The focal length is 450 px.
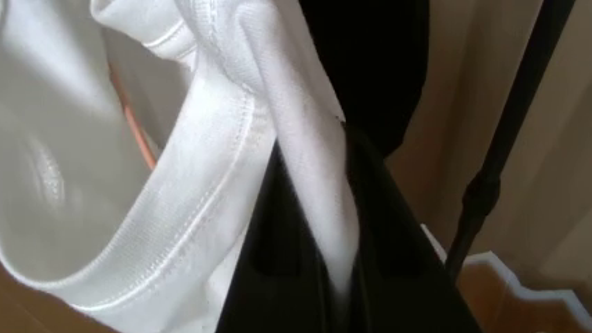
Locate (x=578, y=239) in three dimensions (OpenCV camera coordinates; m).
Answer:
(0.616, 0.160, 0.973)

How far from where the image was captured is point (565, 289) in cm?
113.1

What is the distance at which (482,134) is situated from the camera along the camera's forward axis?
0.920m

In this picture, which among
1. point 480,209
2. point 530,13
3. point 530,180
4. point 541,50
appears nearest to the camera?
point 541,50

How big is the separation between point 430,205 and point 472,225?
2.425ft

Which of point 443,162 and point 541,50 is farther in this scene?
point 443,162

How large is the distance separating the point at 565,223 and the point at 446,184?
10.54 inches

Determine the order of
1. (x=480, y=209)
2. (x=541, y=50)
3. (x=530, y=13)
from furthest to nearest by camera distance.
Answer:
(x=530, y=13), (x=480, y=209), (x=541, y=50)

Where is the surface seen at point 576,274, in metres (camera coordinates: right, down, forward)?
(0.665, 0.256, 1.061)

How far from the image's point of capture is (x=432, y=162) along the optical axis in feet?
3.600

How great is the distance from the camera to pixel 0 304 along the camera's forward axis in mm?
1322

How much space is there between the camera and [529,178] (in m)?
0.999

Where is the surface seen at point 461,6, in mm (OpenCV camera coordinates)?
(280, -272, 748)

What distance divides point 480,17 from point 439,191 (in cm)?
51.8

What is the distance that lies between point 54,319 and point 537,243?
4.383 feet

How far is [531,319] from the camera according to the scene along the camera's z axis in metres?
1.196

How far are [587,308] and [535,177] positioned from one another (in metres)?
0.425

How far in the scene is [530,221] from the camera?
1.064 m

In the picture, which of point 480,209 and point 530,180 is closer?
point 480,209

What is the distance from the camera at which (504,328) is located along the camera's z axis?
46.77 inches

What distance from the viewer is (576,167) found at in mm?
873

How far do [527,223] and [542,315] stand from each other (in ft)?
1.006

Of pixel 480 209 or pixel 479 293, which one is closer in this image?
pixel 480 209
